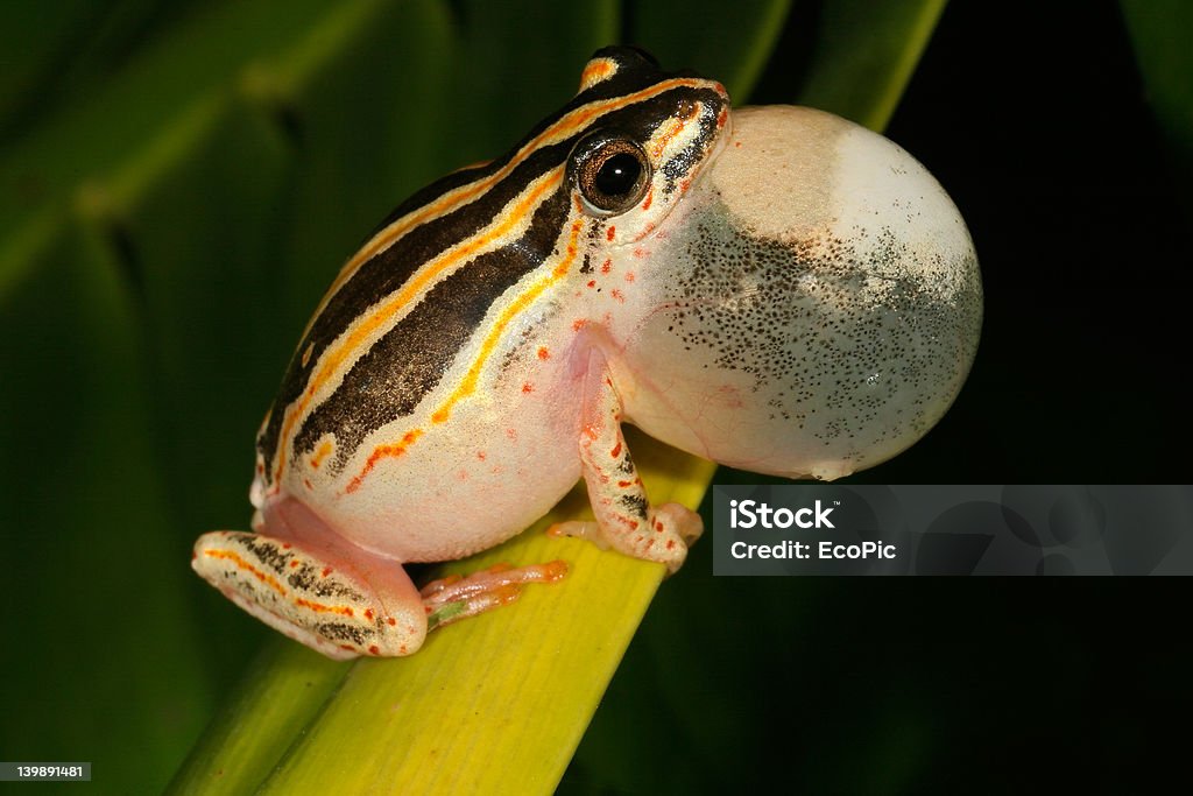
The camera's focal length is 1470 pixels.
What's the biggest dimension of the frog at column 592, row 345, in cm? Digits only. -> 4.0
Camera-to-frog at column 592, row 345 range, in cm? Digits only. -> 7.2
